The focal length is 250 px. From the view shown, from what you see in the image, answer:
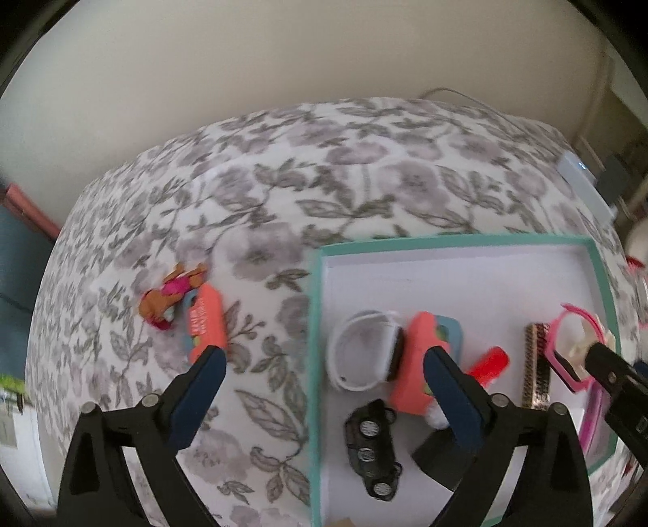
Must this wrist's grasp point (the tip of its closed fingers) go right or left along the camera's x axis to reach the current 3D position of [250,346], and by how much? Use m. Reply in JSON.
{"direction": "left", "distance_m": 0.061}

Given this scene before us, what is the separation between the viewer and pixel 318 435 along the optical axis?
0.468ft

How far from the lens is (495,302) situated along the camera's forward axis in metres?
0.17

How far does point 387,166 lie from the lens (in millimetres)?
246

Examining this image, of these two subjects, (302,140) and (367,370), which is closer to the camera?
(367,370)

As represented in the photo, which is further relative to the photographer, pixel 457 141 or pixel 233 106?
pixel 233 106

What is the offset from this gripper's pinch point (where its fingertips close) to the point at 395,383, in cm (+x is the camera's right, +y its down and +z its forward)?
(4.9, 3.6, 2.2)

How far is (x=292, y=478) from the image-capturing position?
0.490 ft

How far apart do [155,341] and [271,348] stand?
14.0 centimetres

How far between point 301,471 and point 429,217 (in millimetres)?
248

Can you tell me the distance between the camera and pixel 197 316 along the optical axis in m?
0.20

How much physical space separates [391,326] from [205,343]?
14.6 cm

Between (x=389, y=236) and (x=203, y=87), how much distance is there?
0.45 m

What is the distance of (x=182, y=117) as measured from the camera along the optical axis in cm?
38.4

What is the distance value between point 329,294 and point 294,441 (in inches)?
4.80

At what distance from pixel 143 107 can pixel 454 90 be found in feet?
2.07

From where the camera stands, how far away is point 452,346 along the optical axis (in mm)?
150

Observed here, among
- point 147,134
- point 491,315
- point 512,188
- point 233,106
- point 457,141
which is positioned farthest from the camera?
point 147,134

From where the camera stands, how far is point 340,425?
0.16m

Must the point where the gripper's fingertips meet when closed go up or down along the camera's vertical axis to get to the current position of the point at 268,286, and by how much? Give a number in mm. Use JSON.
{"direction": "up", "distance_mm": 28}

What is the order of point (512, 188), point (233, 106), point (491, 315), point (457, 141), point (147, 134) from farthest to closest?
point (147, 134) → point (233, 106) → point (457, 141) → point (512, 188) → point (491, 315)

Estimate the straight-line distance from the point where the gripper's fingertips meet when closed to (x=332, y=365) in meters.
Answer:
0.04

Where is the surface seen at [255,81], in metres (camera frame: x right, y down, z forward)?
(-0.120, -0.352, 0.329)

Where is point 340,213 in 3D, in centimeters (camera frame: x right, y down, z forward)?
(1.7, -6.4, 23.6)

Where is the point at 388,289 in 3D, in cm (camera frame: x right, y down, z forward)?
(5.2, 0.9, 19.5)

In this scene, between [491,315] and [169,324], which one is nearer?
[491,315]

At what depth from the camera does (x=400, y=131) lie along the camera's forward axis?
27.4cm
